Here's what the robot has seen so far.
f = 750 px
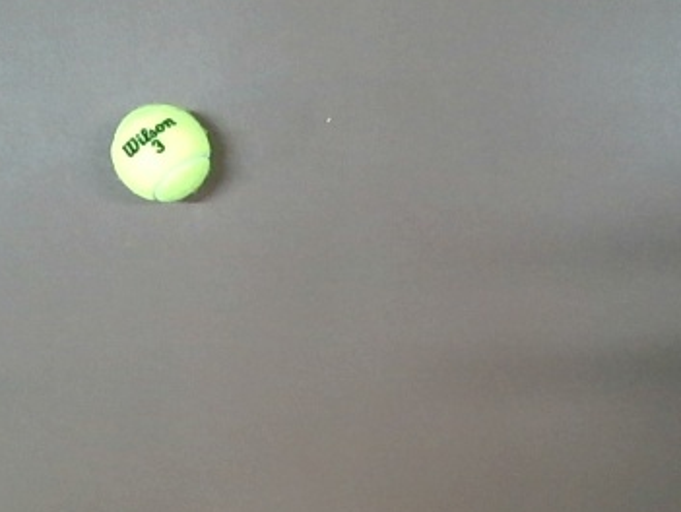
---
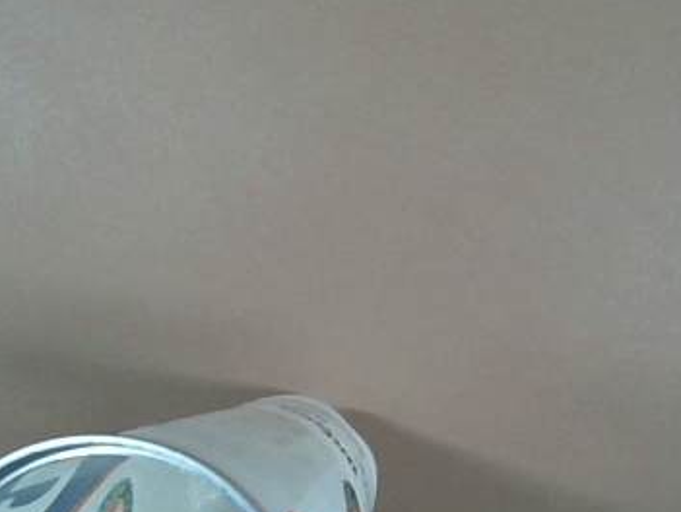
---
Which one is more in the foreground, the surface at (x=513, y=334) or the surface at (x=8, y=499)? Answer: surface at (x=8, y=499)
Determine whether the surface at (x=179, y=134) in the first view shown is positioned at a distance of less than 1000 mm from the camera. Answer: yep
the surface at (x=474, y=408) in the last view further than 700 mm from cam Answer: nope
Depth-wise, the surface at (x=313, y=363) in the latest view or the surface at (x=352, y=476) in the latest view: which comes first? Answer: surface at (x=352, y=476) in the latest view
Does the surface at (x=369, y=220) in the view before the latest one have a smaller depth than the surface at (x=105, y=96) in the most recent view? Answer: nope
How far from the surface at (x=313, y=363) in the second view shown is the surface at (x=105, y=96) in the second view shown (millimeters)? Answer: 159
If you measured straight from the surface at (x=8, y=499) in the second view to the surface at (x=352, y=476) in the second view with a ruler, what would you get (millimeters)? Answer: 114
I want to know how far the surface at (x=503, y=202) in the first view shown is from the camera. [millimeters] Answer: 585
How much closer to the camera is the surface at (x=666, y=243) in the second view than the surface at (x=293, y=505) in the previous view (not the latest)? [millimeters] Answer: 293
